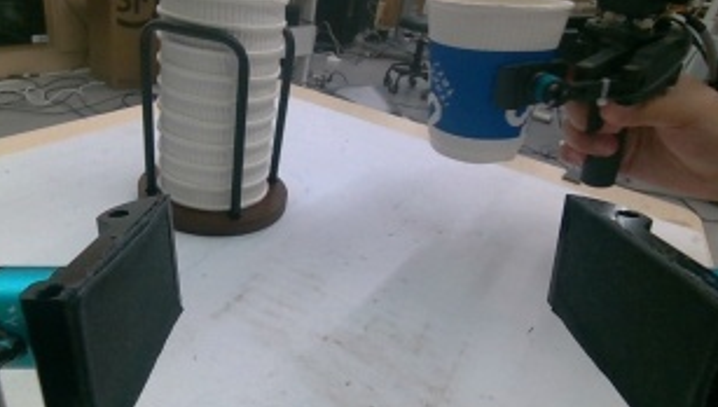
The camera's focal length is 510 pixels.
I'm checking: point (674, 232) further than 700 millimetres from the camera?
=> Nope
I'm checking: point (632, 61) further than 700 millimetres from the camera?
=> Nope
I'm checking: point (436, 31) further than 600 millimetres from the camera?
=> Nope
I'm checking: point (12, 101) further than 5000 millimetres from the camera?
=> Nope
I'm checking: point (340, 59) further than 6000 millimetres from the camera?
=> Nope
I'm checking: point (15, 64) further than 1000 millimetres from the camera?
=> Yep
